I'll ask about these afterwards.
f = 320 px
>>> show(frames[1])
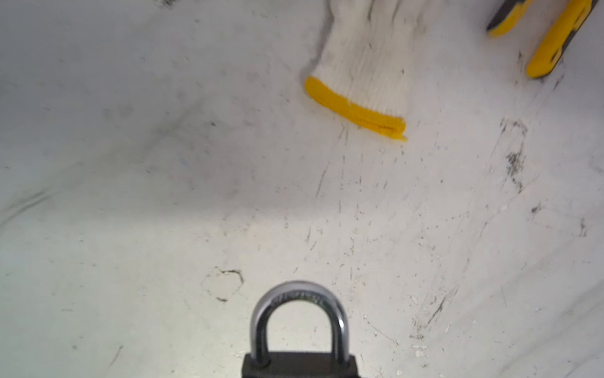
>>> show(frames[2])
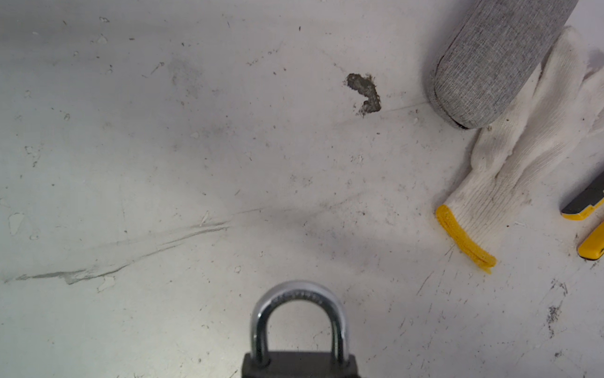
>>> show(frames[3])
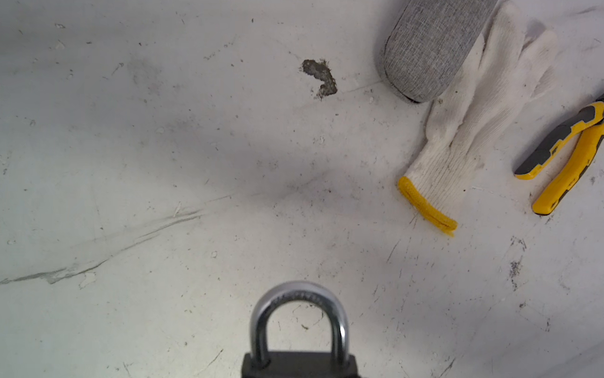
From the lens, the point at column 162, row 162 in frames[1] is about 18.7 centimetres away.
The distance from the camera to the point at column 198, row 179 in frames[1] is 19.0 centimetres.
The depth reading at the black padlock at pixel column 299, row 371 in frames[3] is 8.1 centimetres.
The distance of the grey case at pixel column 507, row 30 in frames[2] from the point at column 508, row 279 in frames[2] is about 17.9 centimetres.
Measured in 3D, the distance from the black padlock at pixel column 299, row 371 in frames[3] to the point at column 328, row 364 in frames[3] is 0.8 centimetres.
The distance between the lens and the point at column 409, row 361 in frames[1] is 20.8 centimetres.
